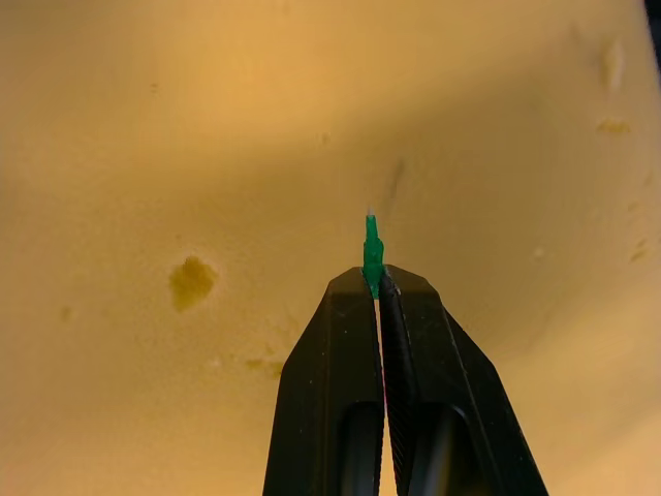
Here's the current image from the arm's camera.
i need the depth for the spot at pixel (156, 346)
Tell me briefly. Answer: The distance from the camera to the spot at pixel (156, 346) is 4.2 in.
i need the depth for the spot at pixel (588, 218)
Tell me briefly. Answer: The distance from the camera to the spot at pixel (588, 218) is 6.0 in.
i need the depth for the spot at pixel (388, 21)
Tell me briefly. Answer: The distance from the camera to the spot at pixel (388, 21) is 4.7 in.
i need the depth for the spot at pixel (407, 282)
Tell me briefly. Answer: The distance from the camera to the spot at pixel (407, 282) is 3.3 in.
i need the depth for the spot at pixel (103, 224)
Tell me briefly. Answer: The distance from the camera to the spot at pixel (103, 224) is 4.0 in.
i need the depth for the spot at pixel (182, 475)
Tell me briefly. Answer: The distance from the camera to the spot at pixel (182, 475) is 4.4 in.
